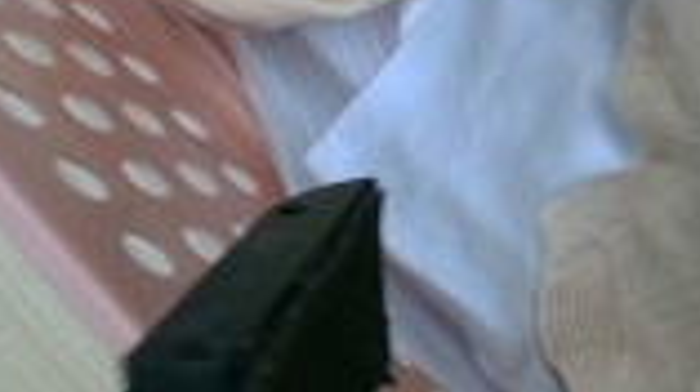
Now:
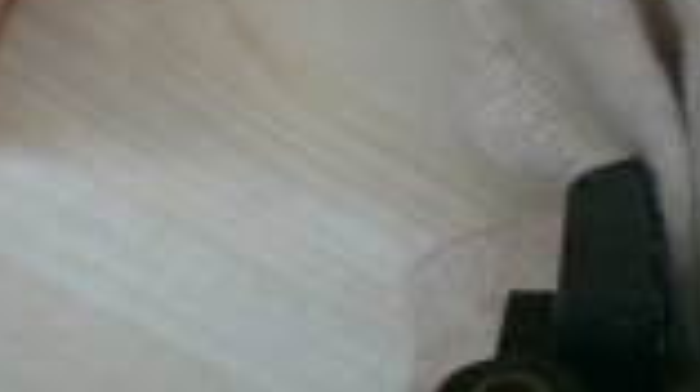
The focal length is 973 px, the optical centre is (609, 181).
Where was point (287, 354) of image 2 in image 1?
out of view
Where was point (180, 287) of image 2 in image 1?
out of view
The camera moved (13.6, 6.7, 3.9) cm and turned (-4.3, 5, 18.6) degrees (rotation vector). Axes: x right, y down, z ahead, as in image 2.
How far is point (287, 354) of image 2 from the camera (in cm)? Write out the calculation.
Match in image 1: out of view, so can't triangulate
Depth ≈ 17.1 cm
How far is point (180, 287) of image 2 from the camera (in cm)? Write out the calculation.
Match in image 1: out of view, so can't triangulate
Depth ≈ 17.0 cm
